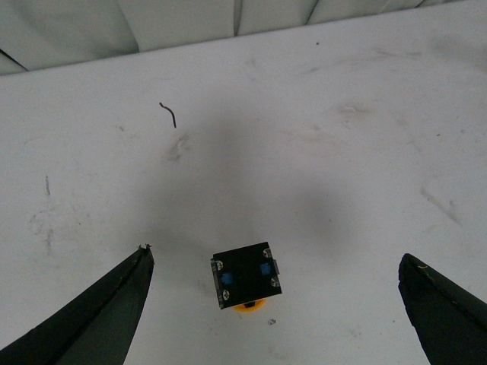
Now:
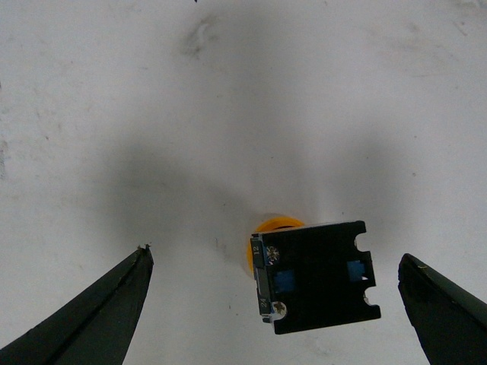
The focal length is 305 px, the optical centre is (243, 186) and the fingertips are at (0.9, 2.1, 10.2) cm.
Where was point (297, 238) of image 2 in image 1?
[231, 254]
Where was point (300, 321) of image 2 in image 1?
[236, 300]
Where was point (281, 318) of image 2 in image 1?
[227, 299]
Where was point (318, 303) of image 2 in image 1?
[245, 288]
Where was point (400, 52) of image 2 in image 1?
[309, 143]
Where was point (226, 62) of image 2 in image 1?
[197, 162]
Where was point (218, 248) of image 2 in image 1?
[200, 286]
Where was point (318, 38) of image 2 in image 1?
[256, 141]
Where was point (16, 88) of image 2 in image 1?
[60, 193]
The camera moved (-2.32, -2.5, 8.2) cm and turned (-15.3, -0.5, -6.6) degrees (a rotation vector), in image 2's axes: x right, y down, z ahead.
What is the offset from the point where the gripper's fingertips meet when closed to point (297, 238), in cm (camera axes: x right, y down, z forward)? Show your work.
Same point in image 1: (231, 254)
Lens distortion: small
With the camera's turn undone = (231, 254) rotated by (15.3, 0.5, 6.6) degrees = (231, 170)
Parallax in y = 170 − 238 = -68 px
Pixels from centre = 170 − 186 = -16 px
Depth = (focal length × move down − pixels from centre × move ahead) / parallax = (305 × (-2.5) − (-16) × 8.2) / (-68) = (-762.5 − (-131.2)) / (-68) = -631.3 / (-68) = 9.3 cm
Right of the camera = (x − centre x) × depth / focal length = (297 − 243) × 9.3 / 305 = 1.6 cm
Down from the camera = (y − centre y) × depth / focal length = (238 − 186) × 9.3 / 305 = 1.6 cm
From the fingertips = (right, down, depth) − fingertips = (1.6, 1.6, 9.3) − (0.9, 2.1, 10.2) = (0.7, -0.5, -0.9) cm
Between the fingers? yes
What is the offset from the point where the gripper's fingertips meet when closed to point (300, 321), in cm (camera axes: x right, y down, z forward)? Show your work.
Same point in image 1: (236, 300)
Lens distortion: small
With the camera's turn undone = (236, 300) rotated by (15.3, 0.5, 6.6) degrees = (231, 213)
Parallax in y = 213 − 321 = -108 px
Pixels from centre = 213 − 186 = 27 px
Depth = (focal length × move down − pixels from centre × move ahead) / parallax = (305 × (-2.5) − 27 × 8.2) / (-108) = (-762.5 − 221.4) / (-108) = -983.9 / (-108) = 9.1 cm
Right of the camera = (x − centre x) × depth / focal length = (300 − 243) × 9.1 / 305 = 1.7 cm
Down from the camera = (y − centre y) × depth / focal length = (321 − 186) × 9.1 / 305 = 4.0 cm
From the fingertips = (right, down, depth) − fingertips = (1.7, 4.0, 9.1) − (0.9, 2.1, 10.2) = (0.8, 1.9, -1.1) cm
Between the fingers? maybe
